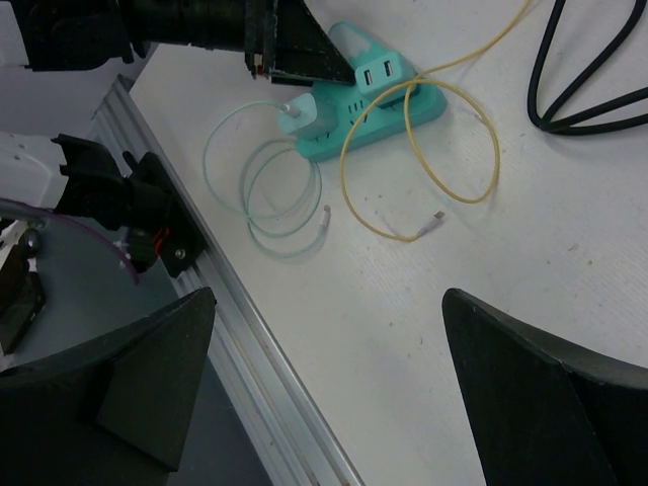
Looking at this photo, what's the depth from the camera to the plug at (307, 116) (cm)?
About 38.4cm.

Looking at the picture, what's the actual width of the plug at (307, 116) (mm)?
About 55mm.

